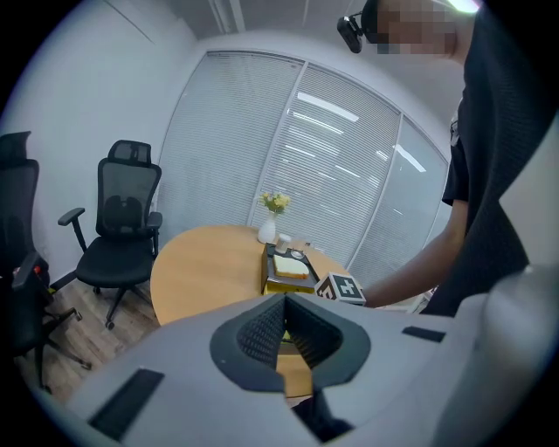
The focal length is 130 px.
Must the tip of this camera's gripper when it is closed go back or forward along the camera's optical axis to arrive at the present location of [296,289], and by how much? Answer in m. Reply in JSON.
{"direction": "forward", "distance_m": 0.317}

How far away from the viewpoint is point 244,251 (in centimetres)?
62.8

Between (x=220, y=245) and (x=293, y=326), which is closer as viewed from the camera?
(x=293, y=326)

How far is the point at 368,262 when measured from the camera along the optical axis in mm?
1253

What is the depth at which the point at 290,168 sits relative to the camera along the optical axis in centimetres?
103.5

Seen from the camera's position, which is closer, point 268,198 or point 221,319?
point 221,319

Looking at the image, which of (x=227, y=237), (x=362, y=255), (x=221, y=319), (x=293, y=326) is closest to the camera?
(x=221, y=319)

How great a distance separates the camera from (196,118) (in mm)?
905

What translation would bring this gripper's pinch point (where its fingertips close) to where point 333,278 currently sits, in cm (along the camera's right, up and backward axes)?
(9.0, -5.1, -11.8)

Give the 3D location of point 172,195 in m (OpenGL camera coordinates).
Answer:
(-1.074, 0.276, -1.077)

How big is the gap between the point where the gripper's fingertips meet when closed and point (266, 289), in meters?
0.322

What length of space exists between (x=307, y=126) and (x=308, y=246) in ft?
3.275

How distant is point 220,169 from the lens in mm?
1033

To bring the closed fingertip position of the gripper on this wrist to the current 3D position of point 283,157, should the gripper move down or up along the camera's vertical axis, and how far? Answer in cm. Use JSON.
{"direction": "up", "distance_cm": 59.7}

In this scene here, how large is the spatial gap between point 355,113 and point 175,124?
5.639 ft

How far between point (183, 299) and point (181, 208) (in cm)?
115.9

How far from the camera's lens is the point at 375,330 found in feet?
0.137

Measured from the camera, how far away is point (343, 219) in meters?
1.141

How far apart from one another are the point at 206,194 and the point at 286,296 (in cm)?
123.1

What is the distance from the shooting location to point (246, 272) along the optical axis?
482mm

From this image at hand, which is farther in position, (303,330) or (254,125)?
(254,125)

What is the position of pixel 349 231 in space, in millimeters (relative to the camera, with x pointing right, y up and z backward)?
(655, -77, -1170)

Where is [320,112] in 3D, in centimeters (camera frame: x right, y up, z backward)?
(33.6, 96.1, -90.7)

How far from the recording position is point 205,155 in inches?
39.35

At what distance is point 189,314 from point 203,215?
3.485 ft

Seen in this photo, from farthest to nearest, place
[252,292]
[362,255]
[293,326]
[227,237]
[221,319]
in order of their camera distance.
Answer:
[362,255] > [227,237] > [252,292] > [293,326] > [221,319]

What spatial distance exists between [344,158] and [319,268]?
3.060 feet
